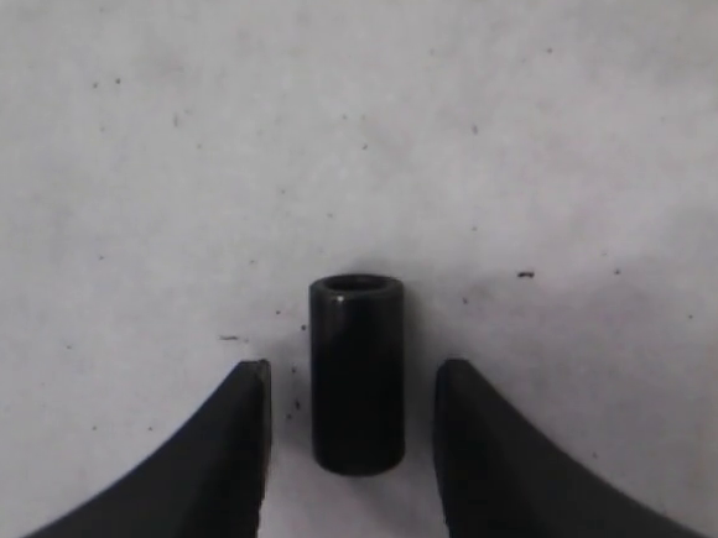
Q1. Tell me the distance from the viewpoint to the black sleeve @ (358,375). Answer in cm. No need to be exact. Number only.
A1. 11

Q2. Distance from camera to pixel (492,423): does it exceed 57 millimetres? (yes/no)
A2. Yes.

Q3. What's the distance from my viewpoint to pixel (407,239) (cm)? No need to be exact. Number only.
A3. 12

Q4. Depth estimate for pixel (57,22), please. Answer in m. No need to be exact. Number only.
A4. 0.12

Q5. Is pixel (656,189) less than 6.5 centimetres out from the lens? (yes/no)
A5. No.

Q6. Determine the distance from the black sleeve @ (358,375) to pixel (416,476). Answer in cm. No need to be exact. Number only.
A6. 3

